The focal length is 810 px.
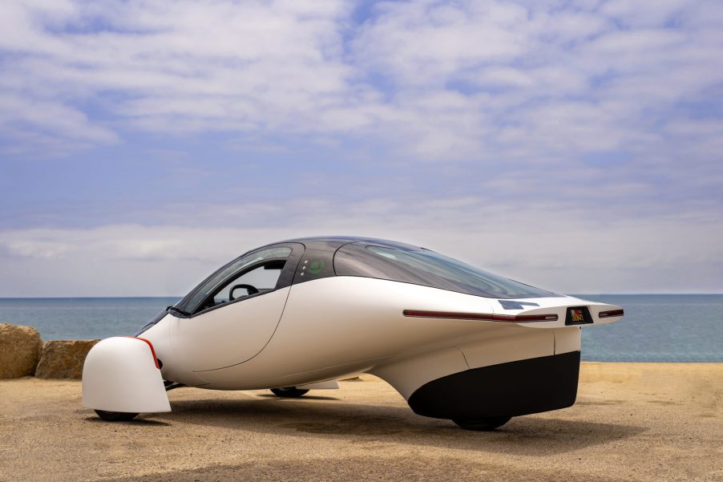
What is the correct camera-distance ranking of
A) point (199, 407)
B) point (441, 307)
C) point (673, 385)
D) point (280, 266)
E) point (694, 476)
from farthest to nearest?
1. point (673, 385)
2. point (199, 407)
3. point (280, 266)
4. point (441, 307)
5. point (694, 476)

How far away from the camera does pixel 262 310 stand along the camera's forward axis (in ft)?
24.8

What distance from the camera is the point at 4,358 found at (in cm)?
1268

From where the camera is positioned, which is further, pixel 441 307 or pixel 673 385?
pixel 673 385

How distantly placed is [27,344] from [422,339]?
8.54 meters

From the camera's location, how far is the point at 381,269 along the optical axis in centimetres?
712

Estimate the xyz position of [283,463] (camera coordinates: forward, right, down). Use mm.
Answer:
(5676, -546, 1557)

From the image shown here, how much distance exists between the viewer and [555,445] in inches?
262

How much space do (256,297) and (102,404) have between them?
6.09 feet

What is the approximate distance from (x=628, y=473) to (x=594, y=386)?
21.3 feet

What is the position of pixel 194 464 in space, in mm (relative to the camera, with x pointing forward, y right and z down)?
(5727, -1178, 1577)

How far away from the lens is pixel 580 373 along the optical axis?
45.3ft

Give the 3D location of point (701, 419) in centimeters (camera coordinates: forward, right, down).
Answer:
(833, 349, 183)

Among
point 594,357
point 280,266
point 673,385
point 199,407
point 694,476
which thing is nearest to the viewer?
point 694,476

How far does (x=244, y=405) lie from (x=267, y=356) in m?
2.25

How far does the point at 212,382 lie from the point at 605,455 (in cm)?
391

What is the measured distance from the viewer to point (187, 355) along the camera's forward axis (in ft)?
27.0

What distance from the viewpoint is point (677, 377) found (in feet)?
41.6

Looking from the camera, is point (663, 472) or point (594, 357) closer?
point (663, 472)

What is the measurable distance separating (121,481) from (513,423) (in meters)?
4.15

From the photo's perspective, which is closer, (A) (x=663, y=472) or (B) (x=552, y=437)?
(A) (x=663, y=472)

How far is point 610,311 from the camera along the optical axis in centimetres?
677

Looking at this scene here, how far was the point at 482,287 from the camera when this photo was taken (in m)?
6.94
